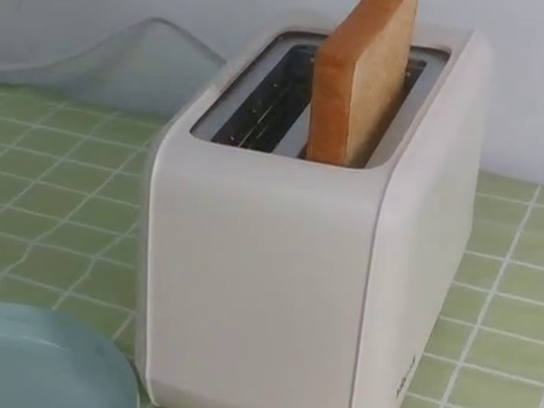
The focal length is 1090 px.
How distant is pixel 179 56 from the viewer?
0.905 meters

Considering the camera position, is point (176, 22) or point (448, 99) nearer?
point (448, 99)

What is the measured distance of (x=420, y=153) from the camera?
503 mm

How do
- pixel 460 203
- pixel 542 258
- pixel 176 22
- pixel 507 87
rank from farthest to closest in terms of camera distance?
pixel 176 22 → pixel 507 87 → pixel 542 258 → pixel 460 203

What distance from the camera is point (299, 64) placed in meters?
0.603

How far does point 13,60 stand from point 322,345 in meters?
0.568

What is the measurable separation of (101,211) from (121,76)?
196 mm

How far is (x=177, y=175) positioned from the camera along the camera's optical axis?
49.2 cm

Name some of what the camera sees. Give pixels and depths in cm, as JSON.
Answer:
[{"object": "bread machine", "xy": [317, 246], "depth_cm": 48.0}]

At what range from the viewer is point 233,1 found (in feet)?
2.839

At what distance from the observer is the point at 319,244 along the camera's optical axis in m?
0.479

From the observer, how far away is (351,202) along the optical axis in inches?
18.55

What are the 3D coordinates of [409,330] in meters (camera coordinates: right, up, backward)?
(0.066, -0.061, -0.535)

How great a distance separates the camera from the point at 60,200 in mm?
789

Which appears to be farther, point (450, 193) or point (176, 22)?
point (176, 22)

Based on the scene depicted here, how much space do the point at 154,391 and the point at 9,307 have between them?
128 millimetres

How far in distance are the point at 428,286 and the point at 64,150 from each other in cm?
39.6

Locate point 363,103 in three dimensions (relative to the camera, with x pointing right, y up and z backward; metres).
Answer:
(0.040, 0.044, -0.502)
